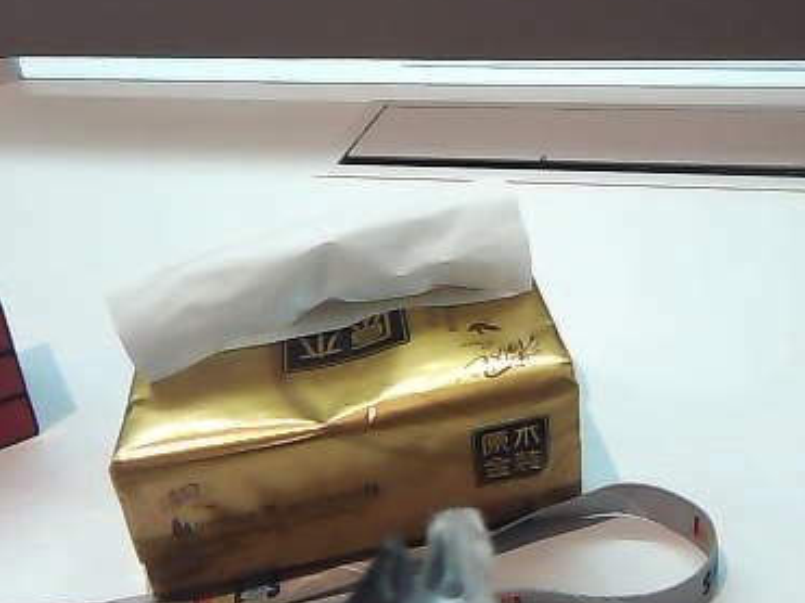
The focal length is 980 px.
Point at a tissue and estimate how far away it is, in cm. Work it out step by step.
Pixel: (328, 272)
Opposite edges: (117, 330), (527, 233)
Apparent span = sqrt((527 - 117)^2 + (330 - 233)^2) = 421 px
Physical span: about 12.8 cm
Distance = focal length * physical span / apparent span = 980 * 12.8 / 421 = 29.8 cm
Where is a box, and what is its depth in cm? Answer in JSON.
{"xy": [350, 441], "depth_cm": 28.4}
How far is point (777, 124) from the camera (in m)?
0.596
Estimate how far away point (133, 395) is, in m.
0.295
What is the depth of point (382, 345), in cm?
30.8
